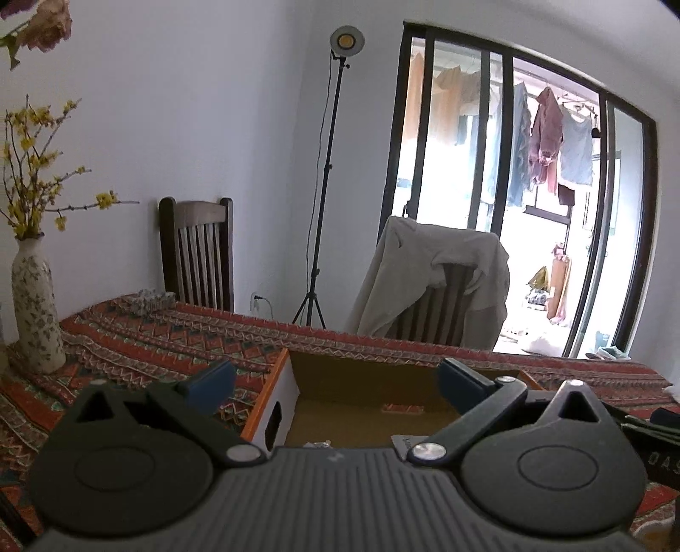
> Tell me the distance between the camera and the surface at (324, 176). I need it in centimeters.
163 centimeters
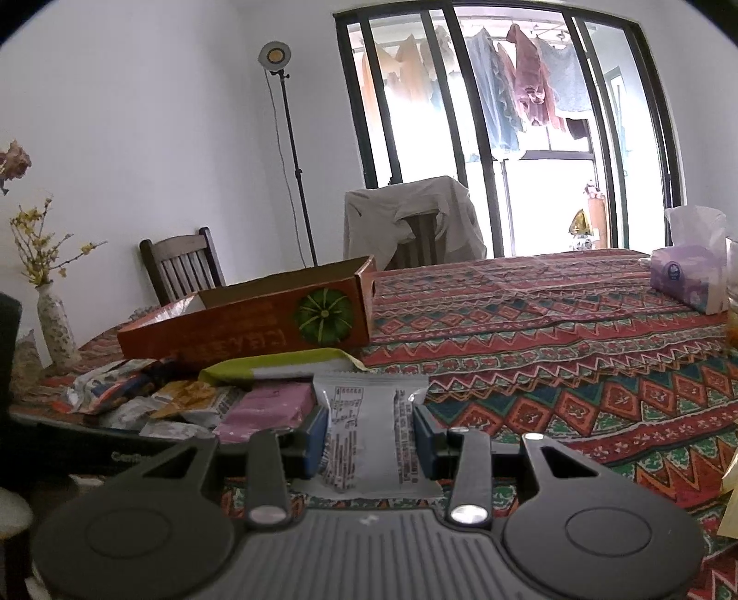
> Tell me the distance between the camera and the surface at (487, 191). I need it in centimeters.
191 centimeters
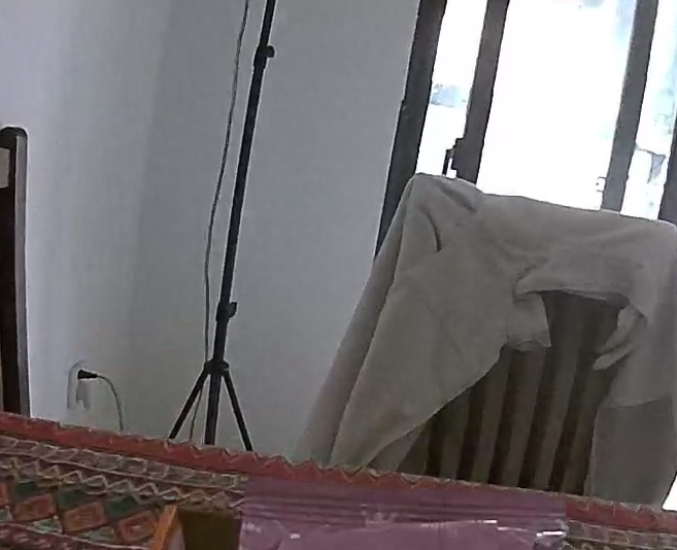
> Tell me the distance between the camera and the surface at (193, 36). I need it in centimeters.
178 centimeters
